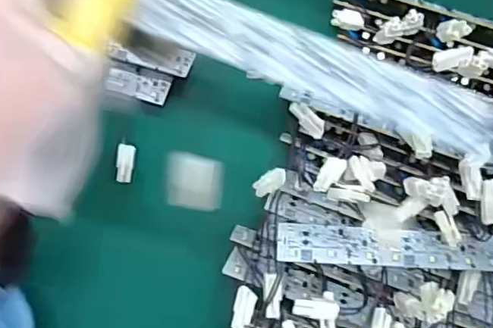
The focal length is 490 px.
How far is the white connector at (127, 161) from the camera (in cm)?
33.7
